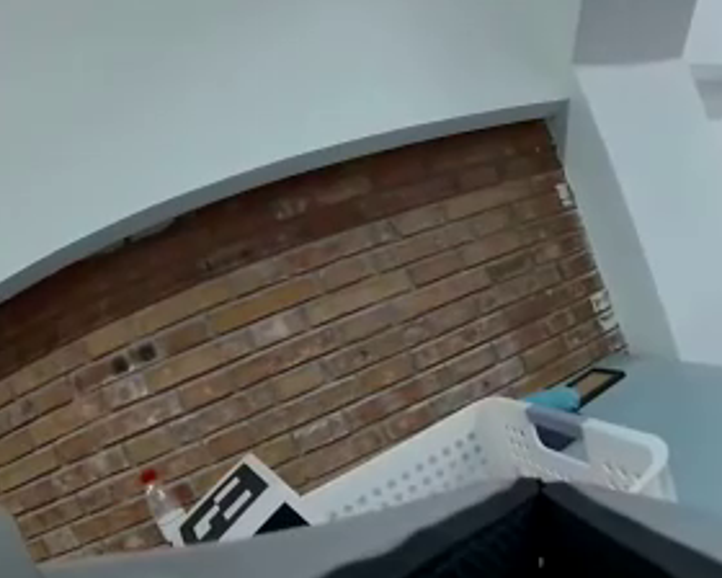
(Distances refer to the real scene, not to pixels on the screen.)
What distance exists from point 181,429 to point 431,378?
55.3cm

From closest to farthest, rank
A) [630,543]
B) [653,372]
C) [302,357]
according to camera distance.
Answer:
1. [630,543]
2. [653,372]
3. [302,357]

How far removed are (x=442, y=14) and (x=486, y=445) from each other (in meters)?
0.897

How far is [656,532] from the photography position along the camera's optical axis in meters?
0.056

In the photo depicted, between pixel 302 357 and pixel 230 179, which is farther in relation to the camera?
pixel 302 357

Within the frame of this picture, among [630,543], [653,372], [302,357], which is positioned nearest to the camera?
[630,543]

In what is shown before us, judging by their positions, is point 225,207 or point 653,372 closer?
point 653,372

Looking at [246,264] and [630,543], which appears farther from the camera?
[246,264]

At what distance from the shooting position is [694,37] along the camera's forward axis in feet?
2.583

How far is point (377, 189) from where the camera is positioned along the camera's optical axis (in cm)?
90.0

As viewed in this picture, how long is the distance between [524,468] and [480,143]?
800 millimetres

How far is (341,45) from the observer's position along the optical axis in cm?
78.3

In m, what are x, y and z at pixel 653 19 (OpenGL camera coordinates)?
(0.641, 0.691, -0.650)

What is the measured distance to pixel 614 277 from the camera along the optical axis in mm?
832

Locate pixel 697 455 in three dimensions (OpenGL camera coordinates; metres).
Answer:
(0.426, -0.238, -0.363)

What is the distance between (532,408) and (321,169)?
740 mm

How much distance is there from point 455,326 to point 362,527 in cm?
82.5

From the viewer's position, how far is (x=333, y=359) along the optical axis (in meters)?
0.873

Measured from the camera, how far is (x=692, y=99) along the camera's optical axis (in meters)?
0.720

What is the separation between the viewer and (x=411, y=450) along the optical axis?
38.1cm

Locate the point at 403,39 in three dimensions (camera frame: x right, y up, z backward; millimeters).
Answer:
(55, 537, -786)

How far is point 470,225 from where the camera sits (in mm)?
897

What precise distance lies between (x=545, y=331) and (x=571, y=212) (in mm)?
328
